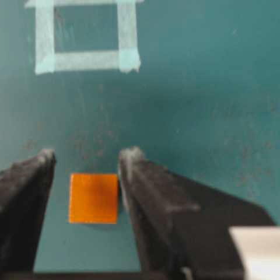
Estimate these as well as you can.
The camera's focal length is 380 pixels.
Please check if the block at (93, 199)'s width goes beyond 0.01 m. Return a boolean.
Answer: true
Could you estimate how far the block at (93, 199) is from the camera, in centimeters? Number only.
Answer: 19.3
